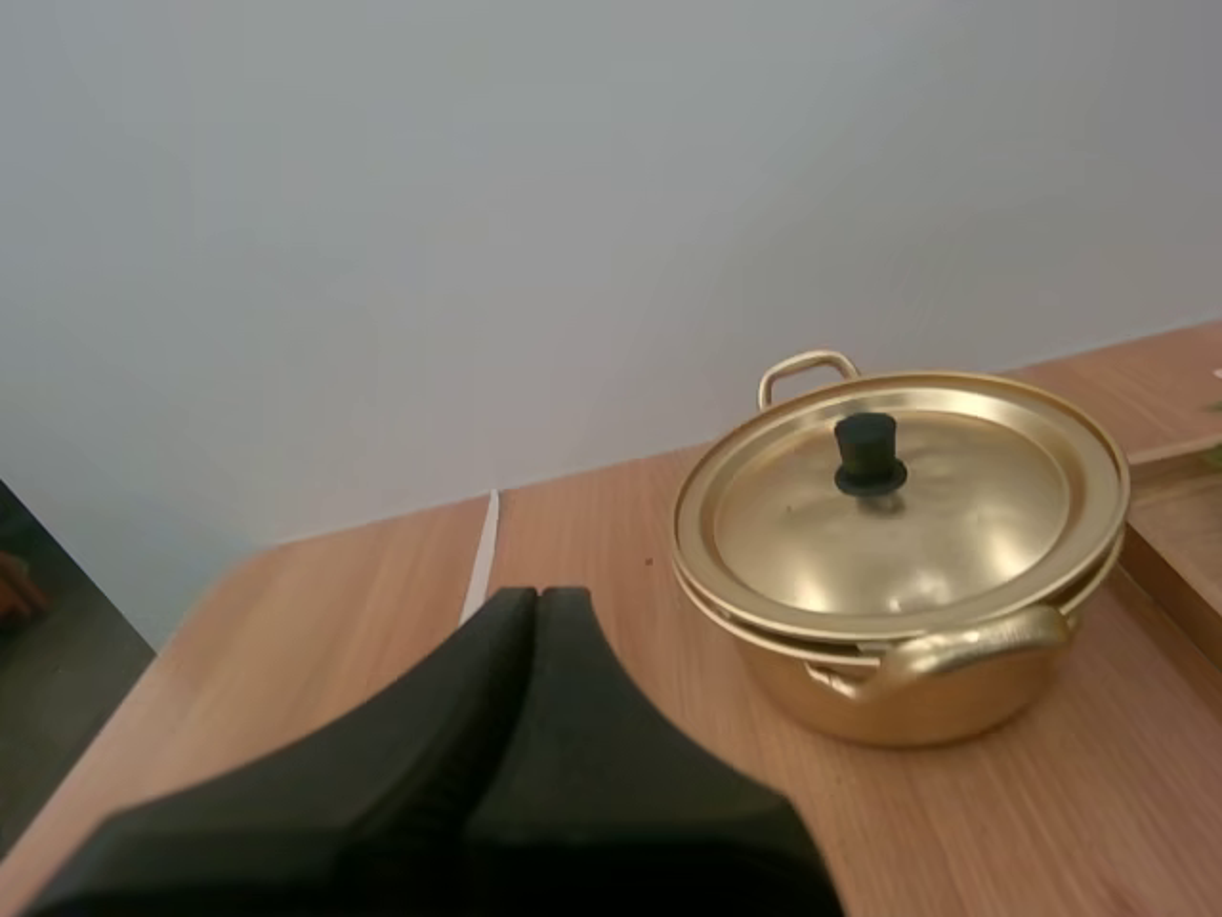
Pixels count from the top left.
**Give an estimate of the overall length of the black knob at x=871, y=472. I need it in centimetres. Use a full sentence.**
In real life, the black knob at x=871, y=472 is about 3.2 centimetres long.

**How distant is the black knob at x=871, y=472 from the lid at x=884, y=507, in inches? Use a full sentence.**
Taking depth into account, the lid at x=884, y=507 and the black knob at x=871, y=472 are 0.6 inches apart.

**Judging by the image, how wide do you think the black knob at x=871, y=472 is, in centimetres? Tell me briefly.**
In reality, the black knob at x=871, y=472 is 2.1 centimetres wide.

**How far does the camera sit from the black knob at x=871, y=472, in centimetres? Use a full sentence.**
From where the picture was taken, the black knob at x=871, y=472 is about 28.7 centimetres away.

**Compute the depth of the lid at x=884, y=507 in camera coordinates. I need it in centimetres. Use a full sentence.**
The lid at x=884, y=507 lies at roughly 28.0 centimetres from the camera.

